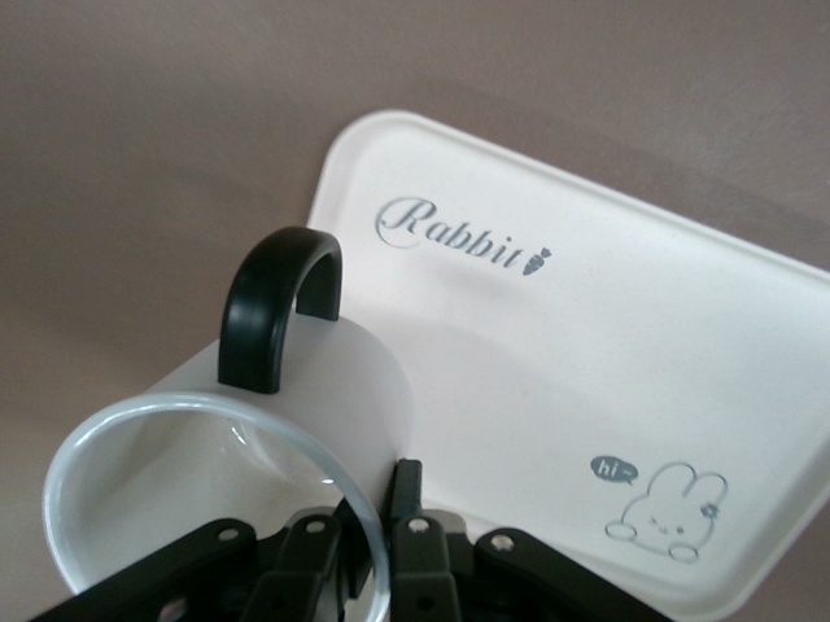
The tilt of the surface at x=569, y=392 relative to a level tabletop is 1°.
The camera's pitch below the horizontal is 71°.
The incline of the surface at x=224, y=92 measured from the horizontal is 0°.
